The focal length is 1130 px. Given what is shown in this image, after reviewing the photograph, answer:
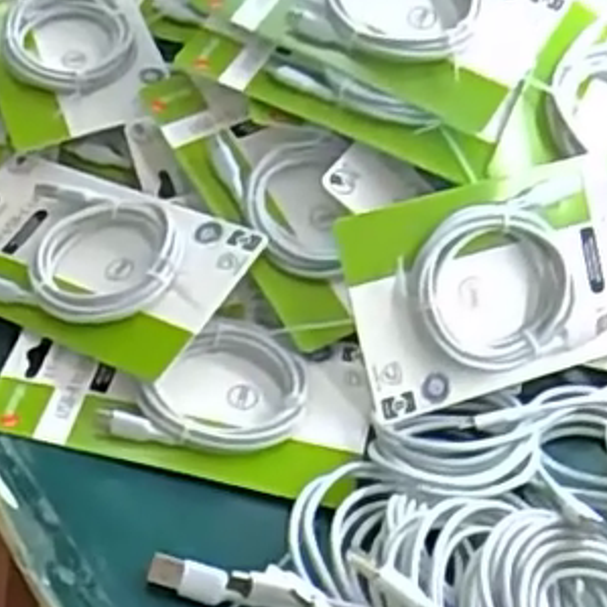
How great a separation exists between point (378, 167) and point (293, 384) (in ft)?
0.411

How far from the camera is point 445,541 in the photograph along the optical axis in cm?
46.4

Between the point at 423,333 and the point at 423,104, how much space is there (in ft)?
0.404

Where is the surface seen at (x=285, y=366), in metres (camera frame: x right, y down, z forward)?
(-0.009, 0.031, 0.555)

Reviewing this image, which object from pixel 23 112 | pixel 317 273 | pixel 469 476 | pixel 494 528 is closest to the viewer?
pixel 494 528

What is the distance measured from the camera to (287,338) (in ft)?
1.824

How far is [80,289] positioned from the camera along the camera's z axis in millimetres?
571

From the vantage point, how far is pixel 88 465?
1.681 ft

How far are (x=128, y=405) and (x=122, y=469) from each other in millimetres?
36

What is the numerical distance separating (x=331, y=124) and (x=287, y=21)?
6.4 cm

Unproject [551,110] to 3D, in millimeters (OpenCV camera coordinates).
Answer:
(126, -99, 591)

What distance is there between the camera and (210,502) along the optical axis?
19.91 inches

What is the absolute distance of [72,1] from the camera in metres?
0.692

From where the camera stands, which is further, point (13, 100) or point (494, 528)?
point (13, 100)

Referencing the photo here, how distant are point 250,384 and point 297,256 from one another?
71 millimetres

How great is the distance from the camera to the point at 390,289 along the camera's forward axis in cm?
53.7

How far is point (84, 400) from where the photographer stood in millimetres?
536

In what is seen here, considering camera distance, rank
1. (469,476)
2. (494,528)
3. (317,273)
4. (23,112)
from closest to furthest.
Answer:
1. (494,528)
2. (469,476)
3. (317,273)
4. (23,112)

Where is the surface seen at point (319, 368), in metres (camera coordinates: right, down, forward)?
(0.008, 0.032, 0.564)

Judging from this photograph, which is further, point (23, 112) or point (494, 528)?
point (23, 112)

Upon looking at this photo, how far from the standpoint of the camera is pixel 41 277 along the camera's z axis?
0.566 meters

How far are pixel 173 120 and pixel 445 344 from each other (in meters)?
0.200
